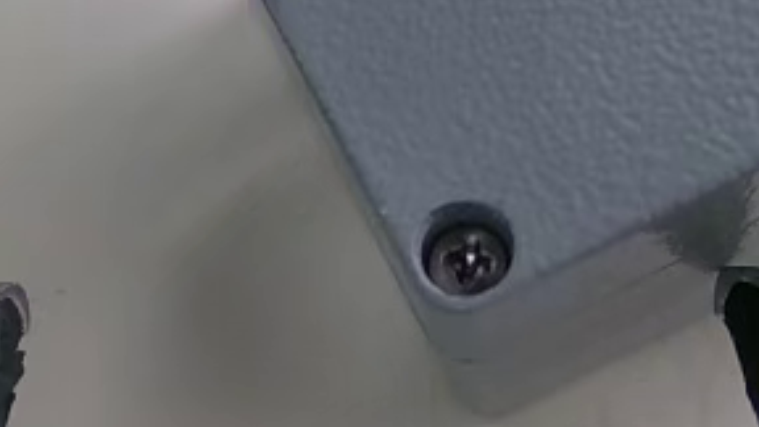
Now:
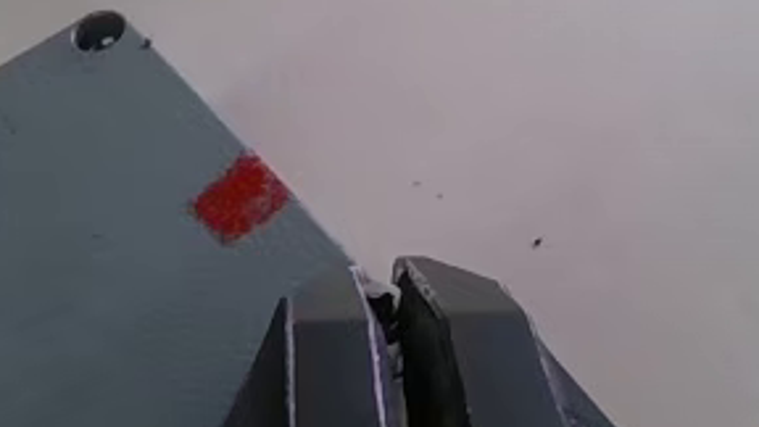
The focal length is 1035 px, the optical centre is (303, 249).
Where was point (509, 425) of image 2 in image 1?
on the gripper
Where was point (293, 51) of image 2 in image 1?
out of view
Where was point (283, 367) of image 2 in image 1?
on the gripper
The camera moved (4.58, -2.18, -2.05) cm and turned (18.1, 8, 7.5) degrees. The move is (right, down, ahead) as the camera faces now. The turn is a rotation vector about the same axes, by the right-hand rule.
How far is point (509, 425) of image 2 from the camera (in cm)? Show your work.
In image 1: it moves with the camera, so can't triangulate
Depth ≈ 7.0 cm
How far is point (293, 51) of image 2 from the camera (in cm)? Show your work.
In image 1: out of view, so can't triangulate
Depth ≈ 21.6 cm
